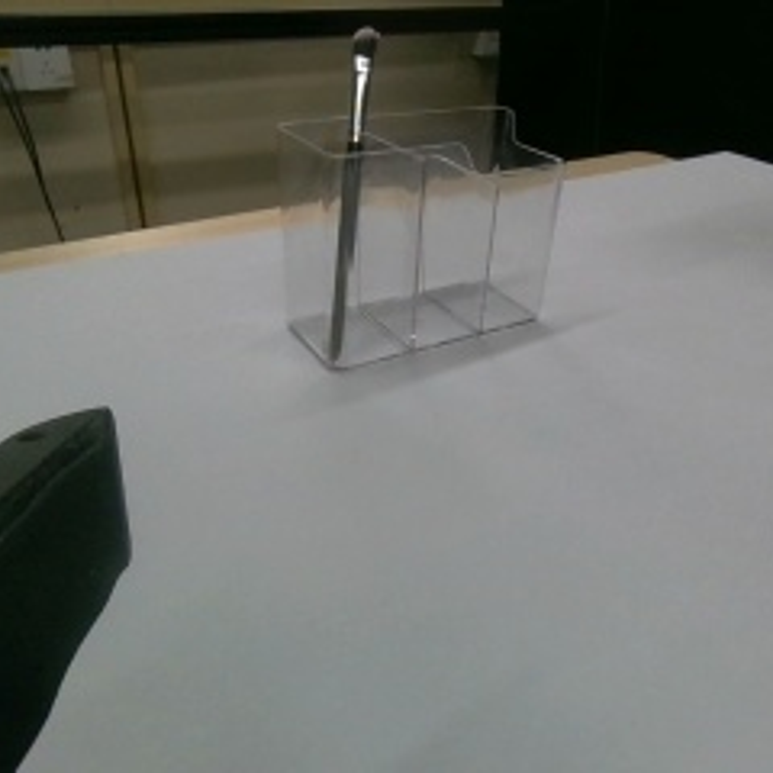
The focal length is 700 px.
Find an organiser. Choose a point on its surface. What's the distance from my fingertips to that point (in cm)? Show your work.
Where the fingertips would meet: at (447, 432), depth ≈ 11.4 cm
Organiser: at (423, 227), depth ≈ 30.8 cm
Forward = object depth - fingertip depth = 30.8 - 11.4 = 19.4 cm
Right of the fingertips ≈ 0.6 cm
Down from the fingertips ≈ -7.8 cm
Straight-line distance = √(forward² + right² + down²) = √(19.4² + 0.6² + (-7.8)²) = 20.9 cm
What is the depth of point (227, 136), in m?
1.549
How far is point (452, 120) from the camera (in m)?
0.355
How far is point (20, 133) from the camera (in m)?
1.297
